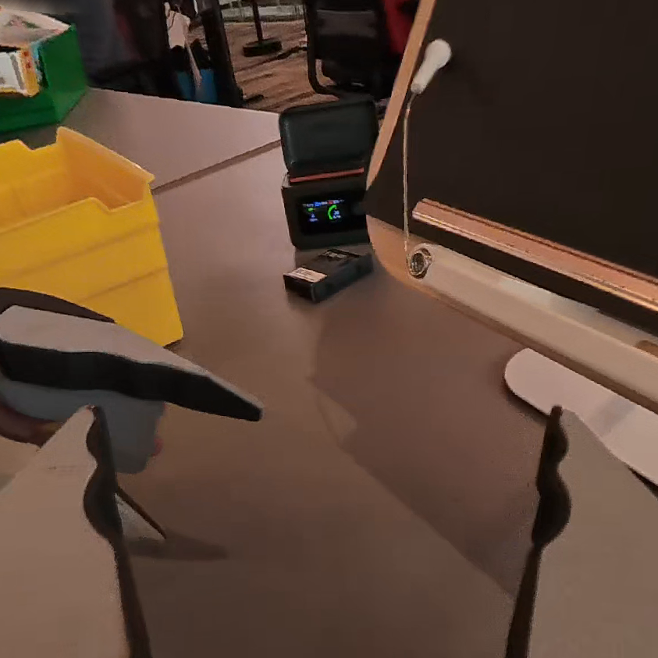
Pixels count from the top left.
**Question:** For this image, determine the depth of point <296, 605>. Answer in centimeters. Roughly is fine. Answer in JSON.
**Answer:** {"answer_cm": 23}

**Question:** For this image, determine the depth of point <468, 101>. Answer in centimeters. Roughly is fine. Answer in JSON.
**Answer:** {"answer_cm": 27}

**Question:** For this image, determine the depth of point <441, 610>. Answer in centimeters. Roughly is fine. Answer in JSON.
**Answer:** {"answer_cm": 22}

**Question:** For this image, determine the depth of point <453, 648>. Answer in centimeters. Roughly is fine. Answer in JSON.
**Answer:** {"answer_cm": 20}

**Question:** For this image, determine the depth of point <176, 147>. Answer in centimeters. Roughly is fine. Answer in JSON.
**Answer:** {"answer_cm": 85}

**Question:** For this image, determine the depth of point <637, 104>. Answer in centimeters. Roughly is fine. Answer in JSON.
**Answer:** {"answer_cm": 21}

